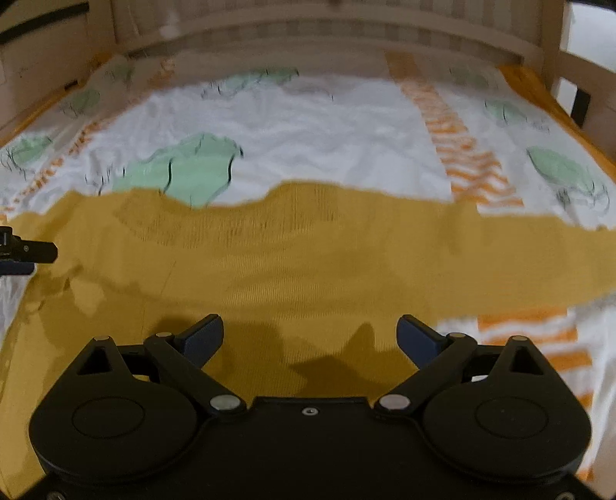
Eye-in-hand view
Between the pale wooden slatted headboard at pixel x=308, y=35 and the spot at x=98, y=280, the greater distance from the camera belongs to the pale wooden slatted headboard at pixel x=308, y=35.
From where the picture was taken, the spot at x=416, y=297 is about 20 centimeters away.
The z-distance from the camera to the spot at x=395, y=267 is 21 centimeters.
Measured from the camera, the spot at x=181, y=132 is 47 centimeters away.
